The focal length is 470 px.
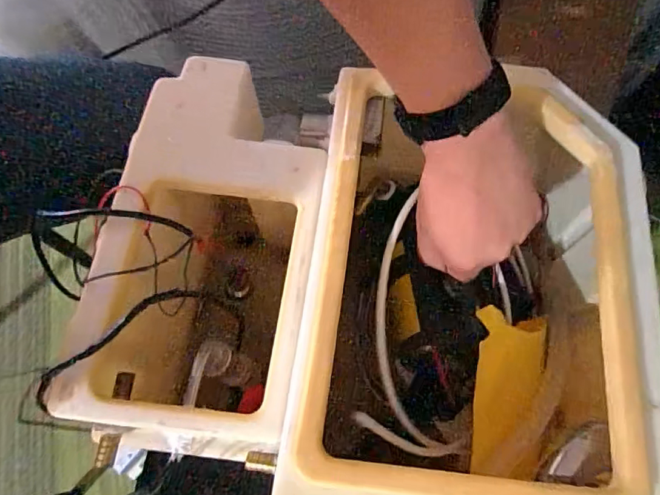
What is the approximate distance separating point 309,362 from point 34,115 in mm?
383

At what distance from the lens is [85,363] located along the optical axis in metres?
0.309

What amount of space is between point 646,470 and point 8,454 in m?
0.944

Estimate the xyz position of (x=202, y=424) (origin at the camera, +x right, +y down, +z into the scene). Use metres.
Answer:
(-0.076, 0.107, 0.292)

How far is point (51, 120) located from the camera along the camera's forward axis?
0.486m

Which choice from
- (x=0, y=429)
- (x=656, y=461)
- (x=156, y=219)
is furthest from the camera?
(x=0, y=429)

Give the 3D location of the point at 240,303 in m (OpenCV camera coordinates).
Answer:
(-0.088, 0.055, 0.475)

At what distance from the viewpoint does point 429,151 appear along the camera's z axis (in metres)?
0.323

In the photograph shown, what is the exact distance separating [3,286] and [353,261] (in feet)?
2.663

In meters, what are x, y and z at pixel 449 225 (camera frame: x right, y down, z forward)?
(0.085, -0.015, 0.332)

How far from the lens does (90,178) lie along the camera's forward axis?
0.514 metres

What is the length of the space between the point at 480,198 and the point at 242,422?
0.689 ft

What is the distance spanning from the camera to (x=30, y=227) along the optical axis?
514 millimetres

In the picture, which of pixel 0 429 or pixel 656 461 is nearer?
pixel 656 461

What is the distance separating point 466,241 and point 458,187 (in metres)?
0.038

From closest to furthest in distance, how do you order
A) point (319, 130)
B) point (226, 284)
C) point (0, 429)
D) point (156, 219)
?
1. point (156, 219)
2. point (319, 130)
3. point (226, 284)
4. point (0, 429)

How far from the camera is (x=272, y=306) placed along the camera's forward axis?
0.478 meters

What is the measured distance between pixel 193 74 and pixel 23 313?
75.0 centimetres

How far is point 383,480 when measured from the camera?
26.3 cm

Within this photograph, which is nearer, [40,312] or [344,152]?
[344,152]

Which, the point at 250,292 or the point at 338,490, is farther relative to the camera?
the point at 250,292

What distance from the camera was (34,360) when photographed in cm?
90.9

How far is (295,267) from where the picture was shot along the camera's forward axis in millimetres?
329
